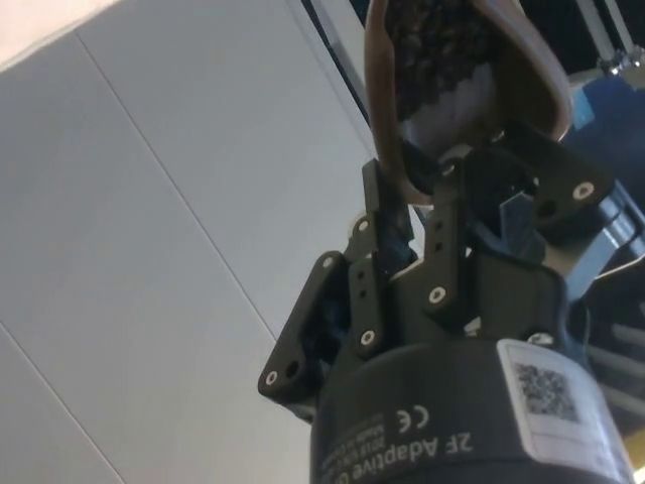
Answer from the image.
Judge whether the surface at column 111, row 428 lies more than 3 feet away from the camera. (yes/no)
yes

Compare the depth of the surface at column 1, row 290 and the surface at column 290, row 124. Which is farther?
the surface at column 290, row 124

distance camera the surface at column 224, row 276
It's roughly 4 feet from the lens.

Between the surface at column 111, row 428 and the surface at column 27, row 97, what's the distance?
Around 2 feet.

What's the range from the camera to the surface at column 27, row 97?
About 4 feet.

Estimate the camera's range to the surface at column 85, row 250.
About 4 feet from the camera.

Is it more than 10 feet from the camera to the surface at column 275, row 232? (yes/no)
no

